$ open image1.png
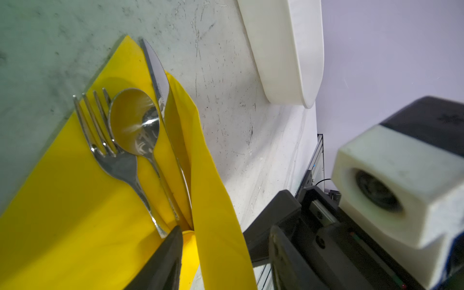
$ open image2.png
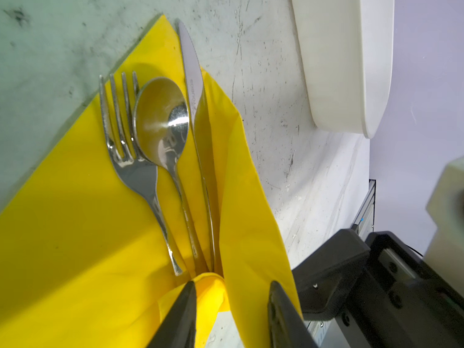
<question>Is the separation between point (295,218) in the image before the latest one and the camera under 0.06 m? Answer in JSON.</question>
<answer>{"value": false}</answer>
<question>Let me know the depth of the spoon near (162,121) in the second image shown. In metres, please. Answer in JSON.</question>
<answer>{"value_m": 0.111}</answer>
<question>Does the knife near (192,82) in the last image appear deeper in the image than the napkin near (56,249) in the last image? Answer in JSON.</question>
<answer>{"value": true}</answer>
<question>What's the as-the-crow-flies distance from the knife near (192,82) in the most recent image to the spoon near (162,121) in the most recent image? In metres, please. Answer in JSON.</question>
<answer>{"value_m": 0.041}</answer>
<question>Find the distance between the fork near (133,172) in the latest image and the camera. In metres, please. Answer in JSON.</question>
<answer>{"value_m": 0.115}</answer>
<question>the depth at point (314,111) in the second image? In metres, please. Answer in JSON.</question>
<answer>{"value_m": 0.261}</answer>
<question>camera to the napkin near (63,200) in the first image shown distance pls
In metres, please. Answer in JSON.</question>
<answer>{"value_m": 0.095}</answer>
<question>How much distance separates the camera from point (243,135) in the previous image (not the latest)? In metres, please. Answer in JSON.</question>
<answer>{"value_m": 0.236}</answer>
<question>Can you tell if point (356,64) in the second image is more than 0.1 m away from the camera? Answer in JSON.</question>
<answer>{"value": true}</answer>
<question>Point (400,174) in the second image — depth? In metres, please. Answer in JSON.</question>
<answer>{"value_m": 0.592}</answer>
